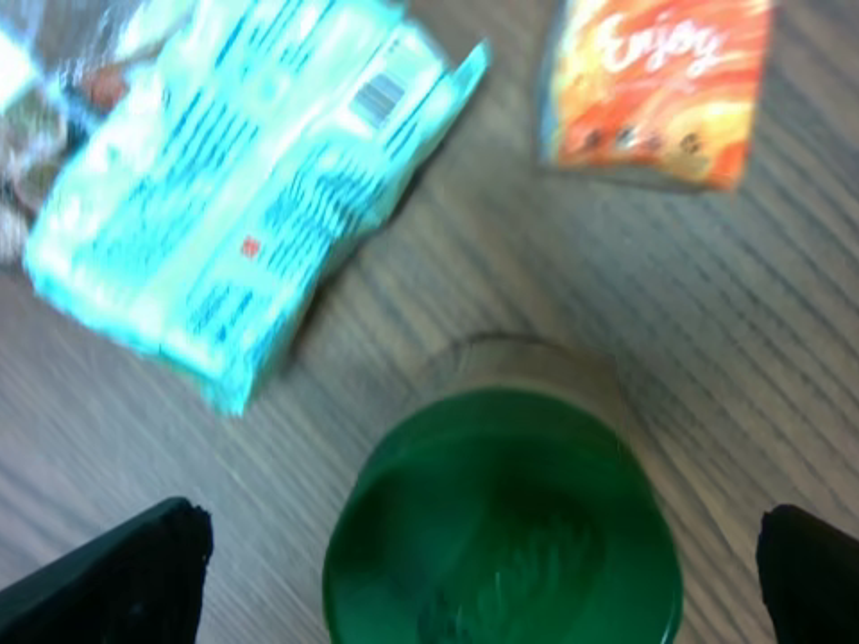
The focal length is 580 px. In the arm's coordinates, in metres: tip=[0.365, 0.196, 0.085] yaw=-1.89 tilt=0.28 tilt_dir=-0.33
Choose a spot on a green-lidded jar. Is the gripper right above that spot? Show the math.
Green-lidded jar: pixel (503, 539)
Where the gripper would land: (495, 514)
Gap right in the picture: about 0.002 m
Gap up in the picture: about -0.005 m
Picture right, in the arm's axes = (cos(yaw), sin(yaw)) = (cos(-1.89), sin(-1.89)) = (-0.314, -0.949)
Picture up, in the arm's axes = (-sin(yaw), cos(yaw)) = (0.949, -0.314)
Move = gap right * picture right + gap up * picture up = 0.002 * (-0.314, -0.949) + (-0.005) * (0.949, -0.314) = (-0.005, 0.000) m
Target = tip + move = (0.365, 0.196) + (-0.005, 0.000) = (0.360, 0.196) m
Length of the move = sqrt((-0.005)^2 + 0.000^2) = 0.005 m
Lined up (within 0.02 m)? 0.005 < 0.02, so yes
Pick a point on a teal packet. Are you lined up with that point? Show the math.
Teal packet: pixel (244, 167)
Where the gripper would land: (495, 514)
Gap right in the picture: about -0.068 m
Gap up in the picture: about 0.066 m
Picture right, in the arm's axes = (cos(yaw), sin(yaw)) = (cos(-1.89), sin(-1.89)) = (-0.314, -0.949)
Picture up, in the arm's axes = (-sin(yaw), cos(yaw)) = (0.949, -0.314)
Move = gap right * picture right + gap up * picture up = -0.068 * (-0.314, -0.949) + 0.066 * (0.949, -0.314) = (0.084, 0.044) m
Target = tip + move = (0.365, 0.196) + (0.084, 0.044) = (0.449, 0.240) m
Length of the move = sqrt(0.084^2 + 0.044^2) = 0.095 m
Lined up (within 0.02 m)? 0.095 >= 0.02, so no
